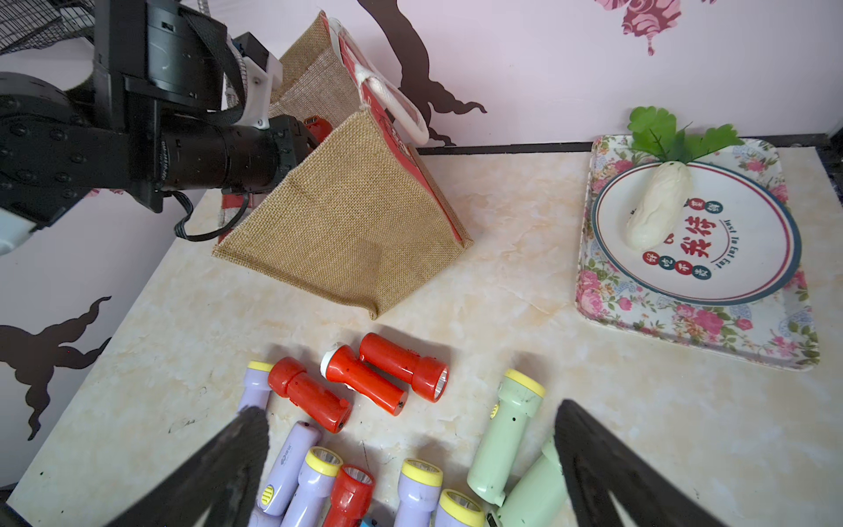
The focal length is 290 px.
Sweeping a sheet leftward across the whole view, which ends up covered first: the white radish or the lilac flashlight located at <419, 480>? The white radish
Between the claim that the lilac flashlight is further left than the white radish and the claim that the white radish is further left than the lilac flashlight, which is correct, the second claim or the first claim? The first claim
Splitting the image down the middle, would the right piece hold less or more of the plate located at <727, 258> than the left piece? More
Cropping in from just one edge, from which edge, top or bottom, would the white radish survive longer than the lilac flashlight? Bottom
